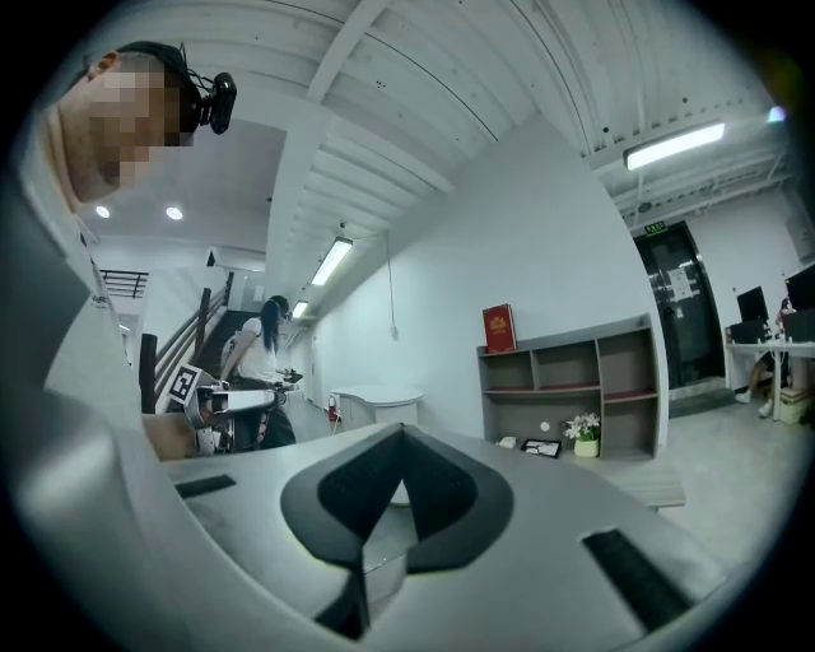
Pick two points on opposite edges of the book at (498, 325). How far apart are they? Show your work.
Real size: about 27.0 cm
Opposite edges: (496, 305), (502, 352)
Size in the image = sqrt((502 - 496)^2 + (352 - 305)^2) = 47 px
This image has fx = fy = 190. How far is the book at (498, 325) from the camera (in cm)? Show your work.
Distance = focal length * real size / size in the image = 190 * 27.0 / 47 = 109.1 cm
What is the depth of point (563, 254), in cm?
82.1
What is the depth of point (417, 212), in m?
1.77
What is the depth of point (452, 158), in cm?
131.7
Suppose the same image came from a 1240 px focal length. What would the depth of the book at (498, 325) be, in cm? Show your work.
Distance = focal length * real size / size in the image = 1240 * 27.0 / 47 = 712.3 cm
